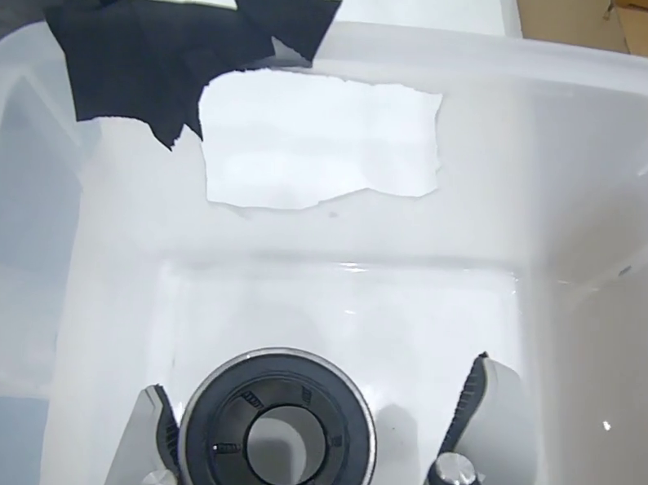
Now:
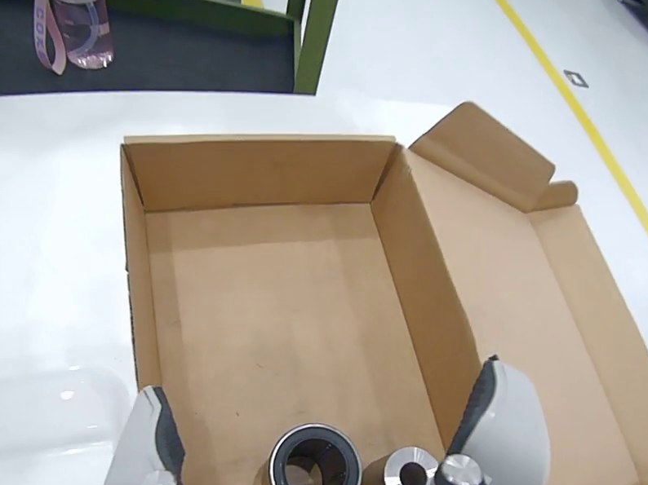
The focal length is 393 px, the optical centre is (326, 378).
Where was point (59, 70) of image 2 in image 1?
out of view
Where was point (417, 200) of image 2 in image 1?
out of view
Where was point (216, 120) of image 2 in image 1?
out of view
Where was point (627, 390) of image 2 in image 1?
out of view
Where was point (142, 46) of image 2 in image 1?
out of view
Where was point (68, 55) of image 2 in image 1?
out of view
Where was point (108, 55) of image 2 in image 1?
out of view
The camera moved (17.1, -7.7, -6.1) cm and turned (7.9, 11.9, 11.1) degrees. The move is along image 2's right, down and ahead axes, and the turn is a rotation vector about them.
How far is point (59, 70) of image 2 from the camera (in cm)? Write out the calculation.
Match in image 1: out of view, so can't triangulate
Estimated depth ≈ 58.4 cm
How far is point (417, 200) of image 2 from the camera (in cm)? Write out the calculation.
Match in image 1: out of view, so can't triangulate
Estimated depth ≈ 30.1 cm
